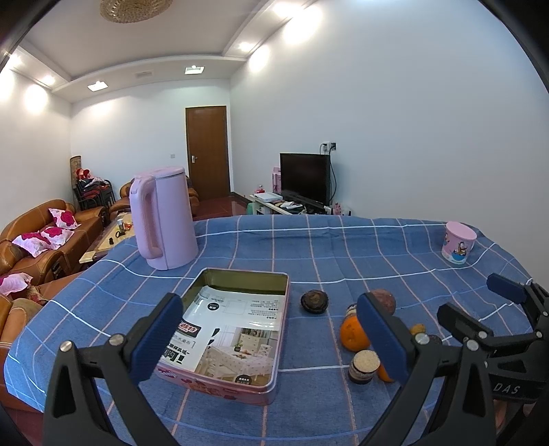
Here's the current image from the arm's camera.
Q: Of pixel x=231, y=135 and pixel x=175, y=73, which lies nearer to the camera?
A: pixel x=175, y=73
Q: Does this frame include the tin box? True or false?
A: True
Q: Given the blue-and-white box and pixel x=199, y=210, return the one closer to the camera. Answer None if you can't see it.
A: None
